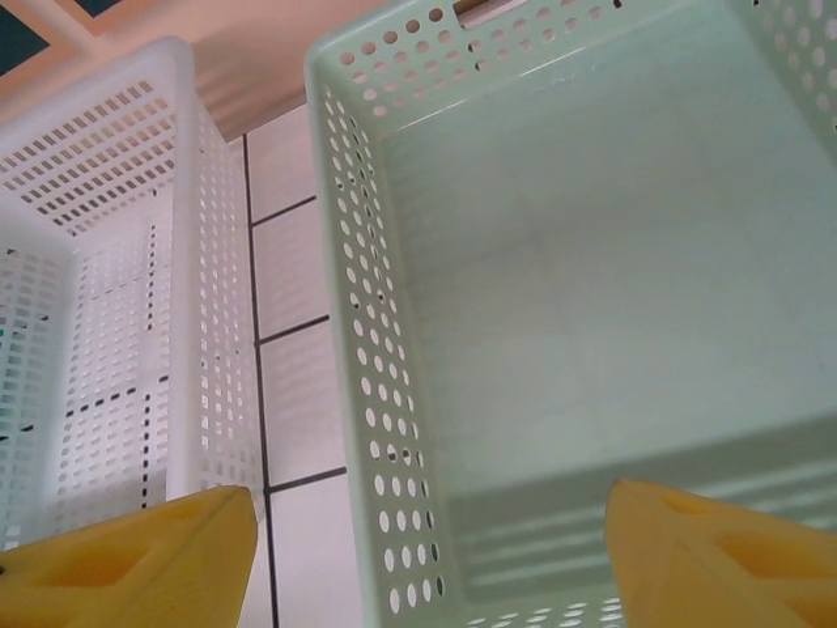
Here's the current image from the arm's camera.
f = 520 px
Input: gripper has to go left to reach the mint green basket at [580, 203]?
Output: No
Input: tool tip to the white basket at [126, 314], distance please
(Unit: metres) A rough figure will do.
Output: Around 0.40 metres to the white basket at [126, 314].
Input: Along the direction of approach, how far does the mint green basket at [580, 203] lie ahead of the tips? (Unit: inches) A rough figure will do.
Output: 9 inches along the approach axis.
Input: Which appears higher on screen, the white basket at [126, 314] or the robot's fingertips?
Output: The white basket at [126, 314] is higher in the picture.
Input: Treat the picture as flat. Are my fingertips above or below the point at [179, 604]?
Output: The fingertips appear above the point at [179, 604] in the picture.
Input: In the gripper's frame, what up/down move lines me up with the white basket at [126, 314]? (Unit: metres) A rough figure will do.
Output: Shift 0.11 metres down.
